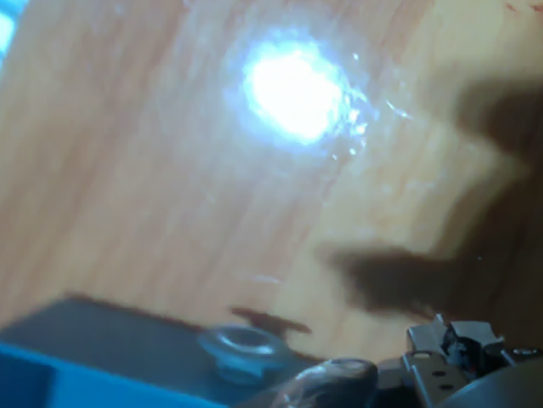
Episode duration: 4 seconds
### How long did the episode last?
4 seconds

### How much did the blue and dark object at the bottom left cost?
Can't tell from the photo

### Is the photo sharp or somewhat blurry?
Somewhat blurry

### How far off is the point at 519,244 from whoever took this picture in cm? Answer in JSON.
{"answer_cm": 29.3}

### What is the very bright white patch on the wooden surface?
A glare of reflected light

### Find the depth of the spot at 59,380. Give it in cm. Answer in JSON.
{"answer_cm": 33.7}

